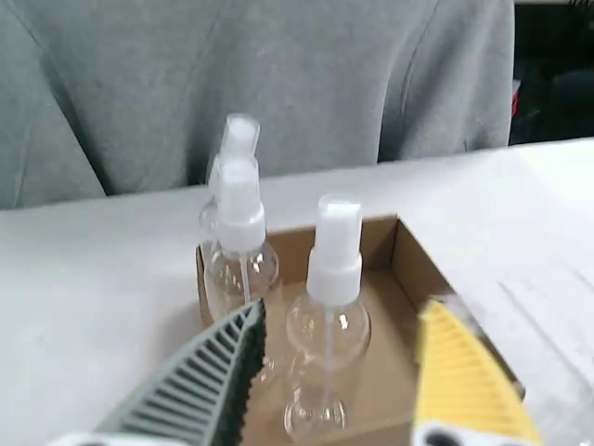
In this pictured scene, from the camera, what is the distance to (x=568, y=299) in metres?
0.336

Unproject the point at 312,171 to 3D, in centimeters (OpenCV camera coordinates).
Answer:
(1.7, -6.1, 48.3)

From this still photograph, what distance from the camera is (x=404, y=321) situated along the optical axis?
12.20 inches

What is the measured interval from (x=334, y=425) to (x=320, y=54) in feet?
1.002

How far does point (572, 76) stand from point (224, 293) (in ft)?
6.140

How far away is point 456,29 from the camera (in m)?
0.427

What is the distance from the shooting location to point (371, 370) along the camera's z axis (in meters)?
0.278

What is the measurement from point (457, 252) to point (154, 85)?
310mm

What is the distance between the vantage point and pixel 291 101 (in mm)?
410

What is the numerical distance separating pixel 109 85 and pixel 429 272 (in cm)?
31.0

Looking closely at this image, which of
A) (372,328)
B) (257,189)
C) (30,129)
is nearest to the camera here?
(257,189)

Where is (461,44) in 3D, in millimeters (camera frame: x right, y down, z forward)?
(172, -188, 439)

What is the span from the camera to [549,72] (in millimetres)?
2071

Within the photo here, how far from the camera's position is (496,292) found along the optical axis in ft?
1.119

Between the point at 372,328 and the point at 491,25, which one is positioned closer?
the point at 372,328

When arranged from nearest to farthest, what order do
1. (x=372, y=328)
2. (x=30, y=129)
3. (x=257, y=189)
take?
(x=257, y=189) < (x=372, y=328) < (x=30, y=129)

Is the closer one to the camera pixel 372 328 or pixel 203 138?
pixel 372 328

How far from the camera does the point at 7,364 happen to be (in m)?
0.284

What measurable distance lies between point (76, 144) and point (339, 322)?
0.338m

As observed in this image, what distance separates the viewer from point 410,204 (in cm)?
43.9

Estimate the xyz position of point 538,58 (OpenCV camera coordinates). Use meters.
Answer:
(1.194, -0.822, 2.074)

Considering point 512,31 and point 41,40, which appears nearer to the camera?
point 41,40

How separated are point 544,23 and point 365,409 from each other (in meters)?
2.304
